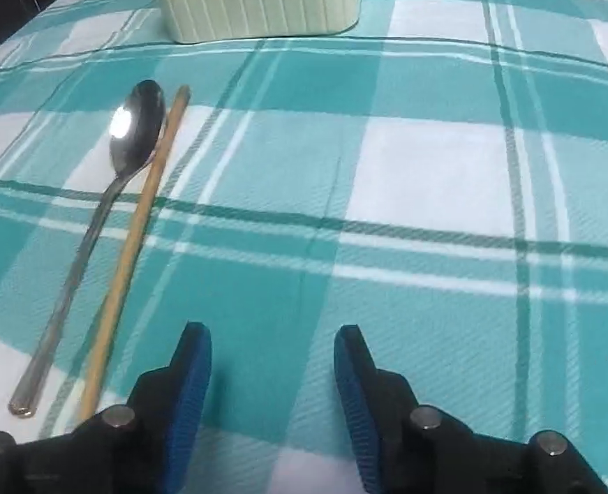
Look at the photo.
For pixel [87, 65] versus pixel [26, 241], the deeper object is pixel [87, 65].
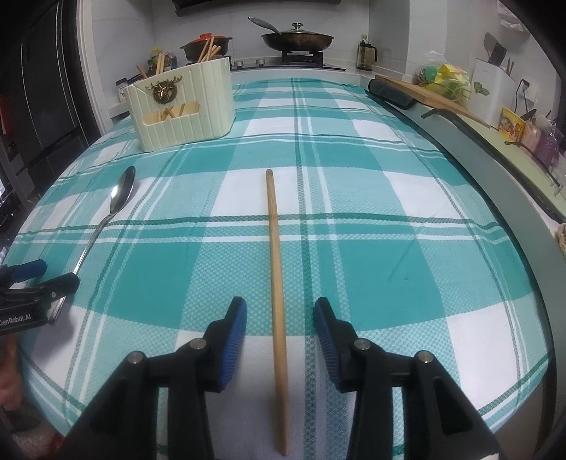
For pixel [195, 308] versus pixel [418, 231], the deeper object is pixel [418, 231].
